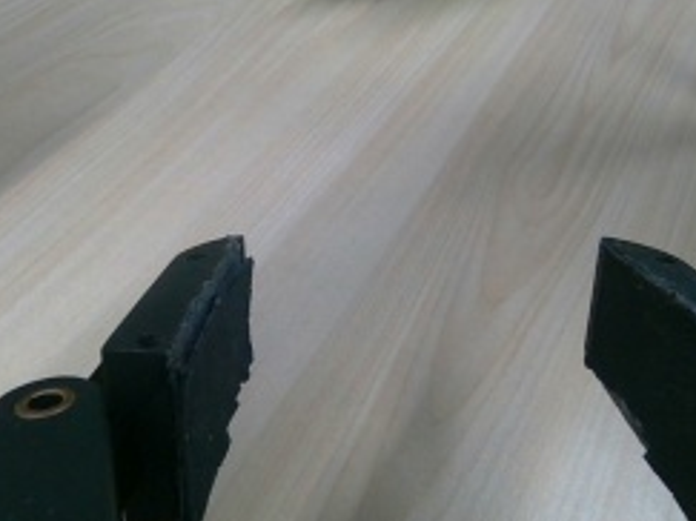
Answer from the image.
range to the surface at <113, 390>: 7.1 centimeters
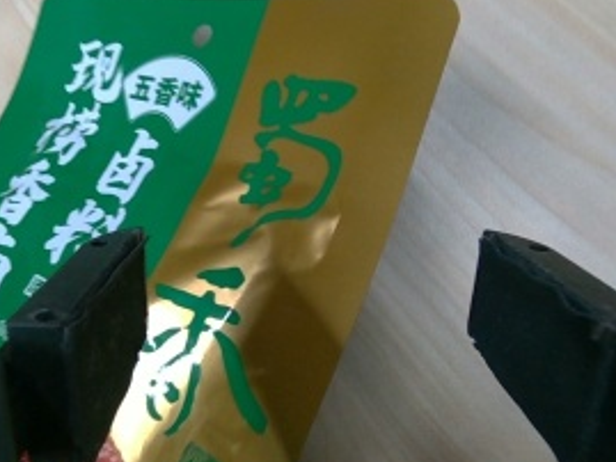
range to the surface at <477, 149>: 16.4 centimeters
